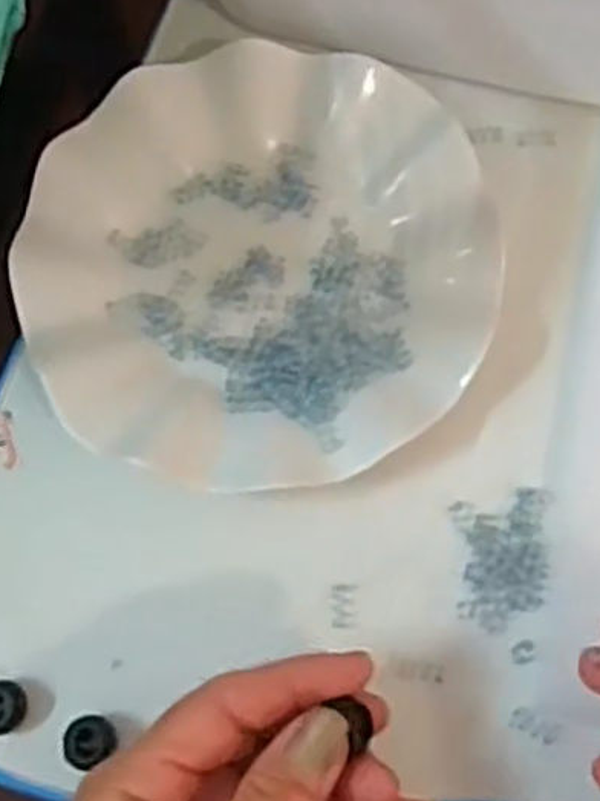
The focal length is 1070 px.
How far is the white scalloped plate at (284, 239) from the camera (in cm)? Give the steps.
Edge pixels: (8, 264), (503, 264)
Actual size ≈ 19.5 cm
Apparent size = 503 - 8 = 495 px
Depth = focal length * actual size / apparent size = 1070 * 19.5 / 495 = 42.2 cm
